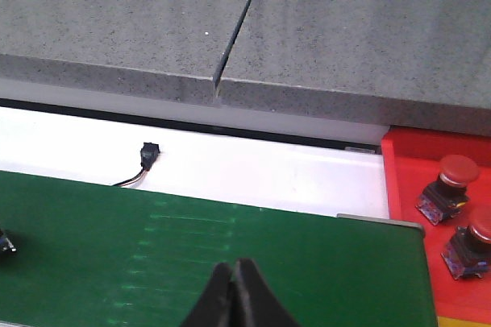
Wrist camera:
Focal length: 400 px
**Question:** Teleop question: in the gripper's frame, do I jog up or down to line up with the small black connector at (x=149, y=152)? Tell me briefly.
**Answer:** You'd move down.

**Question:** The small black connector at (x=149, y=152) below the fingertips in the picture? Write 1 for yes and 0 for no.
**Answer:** 0.

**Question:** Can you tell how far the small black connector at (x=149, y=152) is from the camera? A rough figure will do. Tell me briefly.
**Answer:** 52 centimeters.

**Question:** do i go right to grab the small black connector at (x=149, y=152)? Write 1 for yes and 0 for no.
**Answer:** 0

